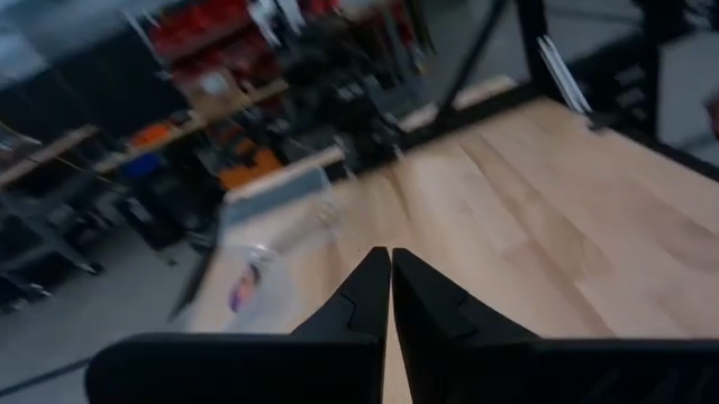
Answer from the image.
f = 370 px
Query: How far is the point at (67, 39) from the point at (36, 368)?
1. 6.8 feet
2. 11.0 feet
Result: 2.
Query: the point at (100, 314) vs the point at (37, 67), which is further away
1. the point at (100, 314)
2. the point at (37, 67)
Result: 2.
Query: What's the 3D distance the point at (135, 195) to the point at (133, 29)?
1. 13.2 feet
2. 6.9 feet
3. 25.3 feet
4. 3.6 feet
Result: 2.
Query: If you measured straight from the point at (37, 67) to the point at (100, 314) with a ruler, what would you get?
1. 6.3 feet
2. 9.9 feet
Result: 2.
